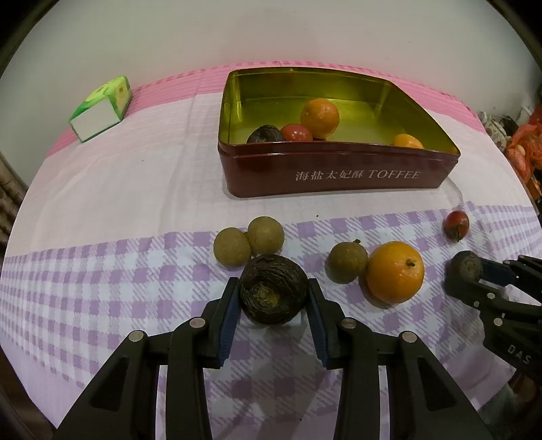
If a robot cleared objects in order of distance from the camera, farthest first, would the dark wrinkled fruit @ 273,286 be cleared before the red fruit @ 294,132?
no

If you slide a sheet of paper up over the printed photo from its bottom edge, which of the dark wrinkled fruit @ 273,286 or the red fruit @ 294,132 gets hidden first?
the dark wrinkled fruit

Suppose the green tissue box @ 117,95 and a cup placed at the exact middle of the image trade positions. Which way does the green tissue box @ 117,95 travel, left or right?
right

